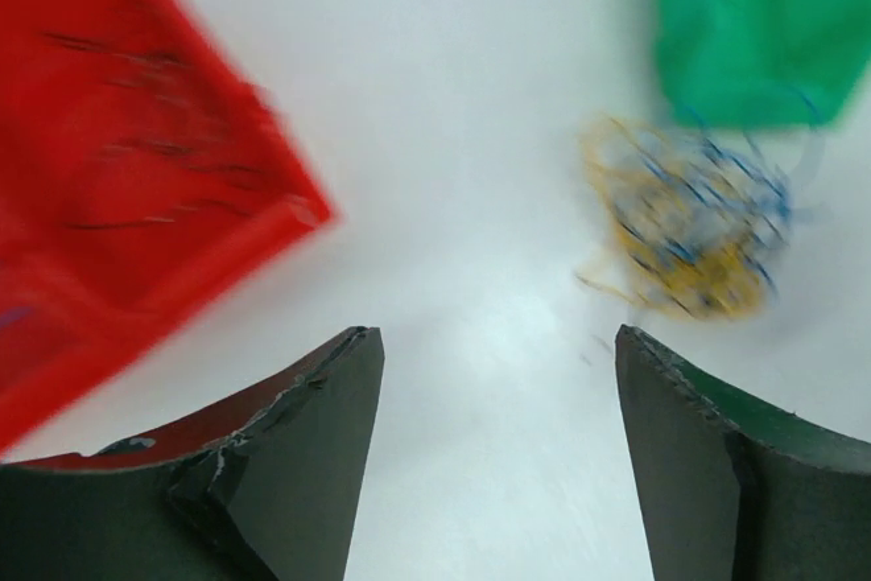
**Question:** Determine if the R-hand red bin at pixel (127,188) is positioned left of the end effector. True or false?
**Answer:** true

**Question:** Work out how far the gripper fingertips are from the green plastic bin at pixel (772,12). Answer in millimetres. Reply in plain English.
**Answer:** Roughly 395 mm.

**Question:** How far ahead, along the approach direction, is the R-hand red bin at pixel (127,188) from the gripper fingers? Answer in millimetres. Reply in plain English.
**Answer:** Close to 153 mm.

